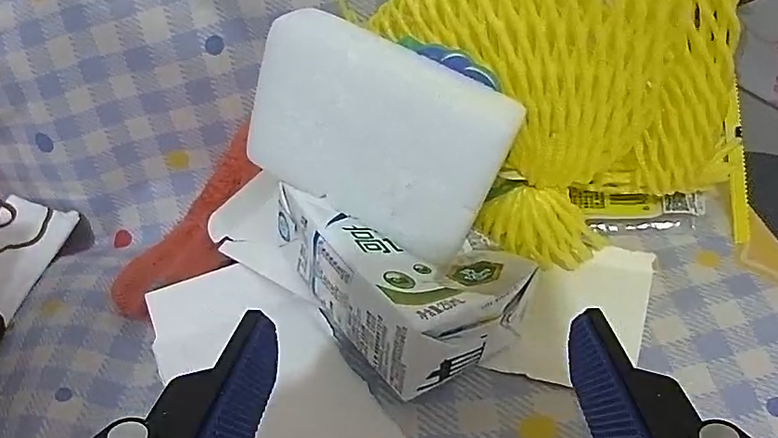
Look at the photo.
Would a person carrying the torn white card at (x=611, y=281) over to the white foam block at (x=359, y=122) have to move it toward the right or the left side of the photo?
left

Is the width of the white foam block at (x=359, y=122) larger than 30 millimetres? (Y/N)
Y

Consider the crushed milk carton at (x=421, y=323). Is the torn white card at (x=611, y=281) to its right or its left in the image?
right

